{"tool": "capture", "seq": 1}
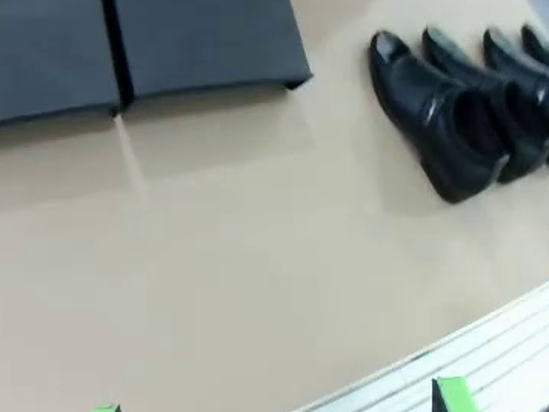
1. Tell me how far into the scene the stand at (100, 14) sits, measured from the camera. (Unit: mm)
About 541 millimetres from the camera.
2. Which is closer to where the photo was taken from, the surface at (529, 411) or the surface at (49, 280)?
I'd say the surface at (49, 280).
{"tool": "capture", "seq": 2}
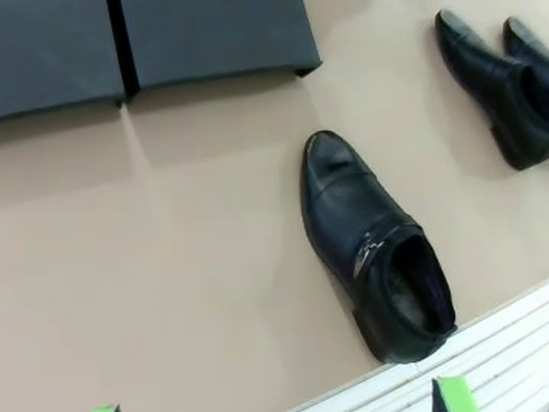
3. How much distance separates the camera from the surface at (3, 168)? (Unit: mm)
521 millimetres.
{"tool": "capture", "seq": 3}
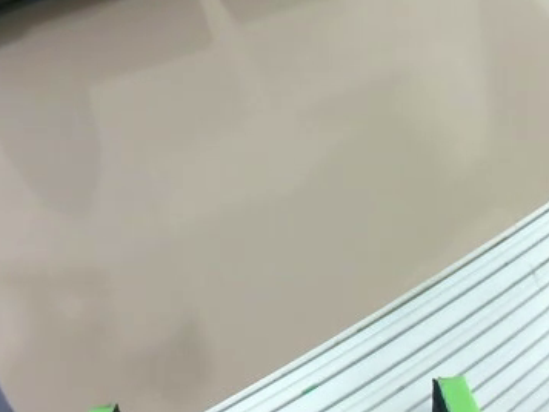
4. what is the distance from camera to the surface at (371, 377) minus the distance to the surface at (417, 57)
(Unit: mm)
I'd say 98 millimetres.
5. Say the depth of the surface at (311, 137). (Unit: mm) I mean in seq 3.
Its depth is about 479 millimetres.
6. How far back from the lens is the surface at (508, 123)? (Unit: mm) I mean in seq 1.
Estimated at 722 millimetres.
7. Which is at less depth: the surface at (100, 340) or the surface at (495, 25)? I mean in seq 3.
Pretty sure it's the surface at (100, 340).
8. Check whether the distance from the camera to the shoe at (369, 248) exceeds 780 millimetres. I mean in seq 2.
nope
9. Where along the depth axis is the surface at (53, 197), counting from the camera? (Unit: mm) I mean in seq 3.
It's about 416 millimetres away.
